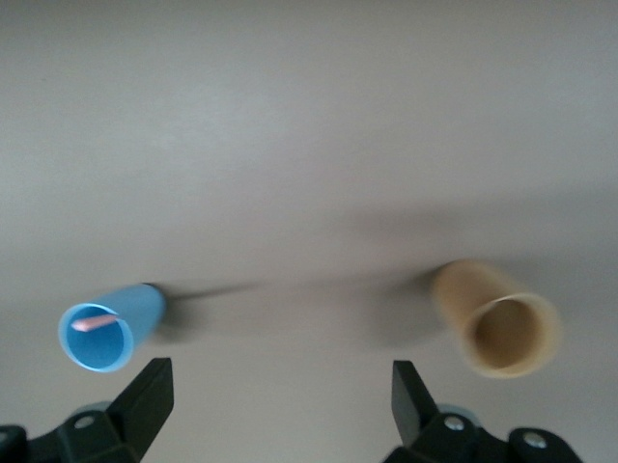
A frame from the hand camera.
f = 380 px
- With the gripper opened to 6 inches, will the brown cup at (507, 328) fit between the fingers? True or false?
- true
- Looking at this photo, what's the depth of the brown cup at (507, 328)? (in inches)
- 15.5 inches or so.
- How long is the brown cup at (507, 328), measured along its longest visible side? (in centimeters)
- 13.1 centimeters.
